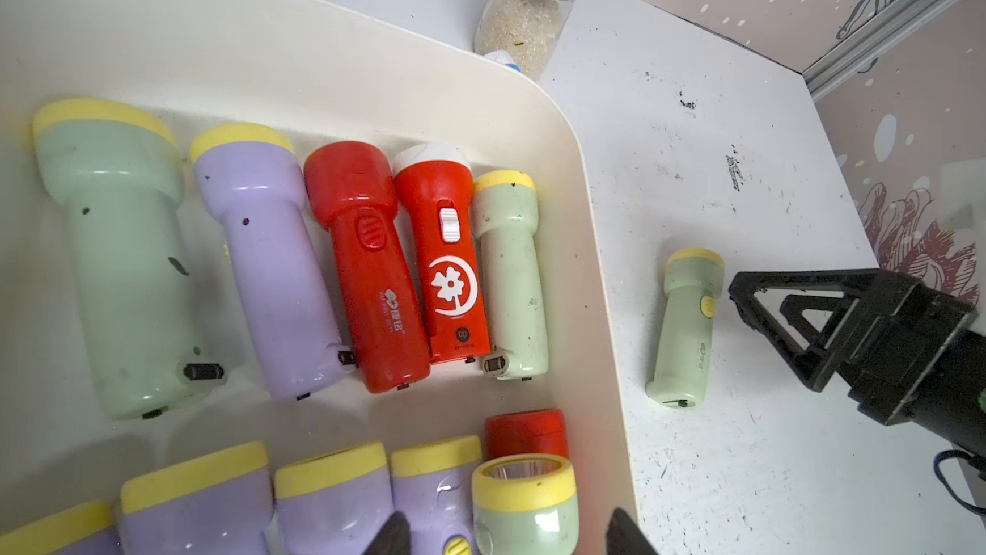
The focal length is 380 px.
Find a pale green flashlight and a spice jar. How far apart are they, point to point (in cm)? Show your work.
Pale green flashlight: at (695, 265), depth ≈ 30.8 cm
Spice jar: at (525, 15), depth ≈ 27.7 cm
Gap across the image ≈ 21.7 cm
Depth gap = 30.8 - 27.7 = 3.1 cm
Straight-line distance = √(gap across the image² + depth gap²) = √(21.7² + 3.1²) = 21.9 cm
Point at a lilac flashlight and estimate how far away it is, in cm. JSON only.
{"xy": [200, 507], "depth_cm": 13.3}
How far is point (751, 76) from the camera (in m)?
0.56
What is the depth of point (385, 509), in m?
0.16
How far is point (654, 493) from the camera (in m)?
0.28
